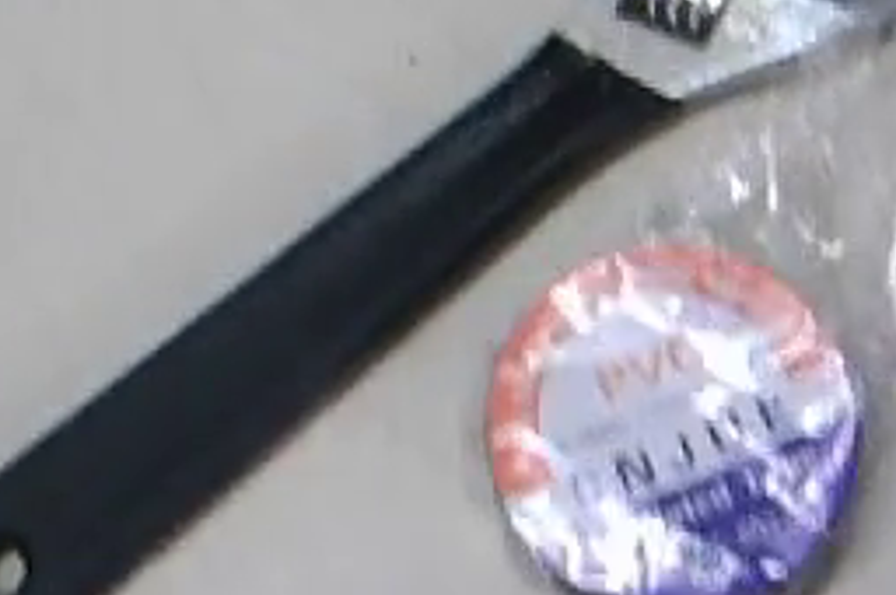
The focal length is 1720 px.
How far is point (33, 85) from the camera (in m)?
0.28
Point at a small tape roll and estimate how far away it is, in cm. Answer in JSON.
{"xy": [670, 397], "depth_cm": 22.7}
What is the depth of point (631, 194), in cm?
25.6
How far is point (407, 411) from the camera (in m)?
0.25
